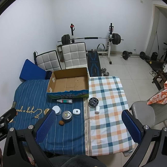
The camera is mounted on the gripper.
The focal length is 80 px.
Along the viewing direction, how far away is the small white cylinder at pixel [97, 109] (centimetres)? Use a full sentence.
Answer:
The picture puts the small white cylinder at pixel [97, 109] at a depth of 54.0 cm.
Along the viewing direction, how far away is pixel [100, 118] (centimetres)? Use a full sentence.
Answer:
The picture puts pixel [100, 118] at a depth of 51.5 cm.
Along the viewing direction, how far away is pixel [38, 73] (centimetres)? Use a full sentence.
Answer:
The picture puts pixel [38, 73] at a depth of 104.1 cm.
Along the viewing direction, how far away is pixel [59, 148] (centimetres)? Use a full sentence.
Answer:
The picture puts pixel [59, 148] at a depth of 38.6 cm.
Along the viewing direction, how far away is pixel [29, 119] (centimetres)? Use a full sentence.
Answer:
The picture puts pixel [29, 119] at a depth of 52.3 cm.
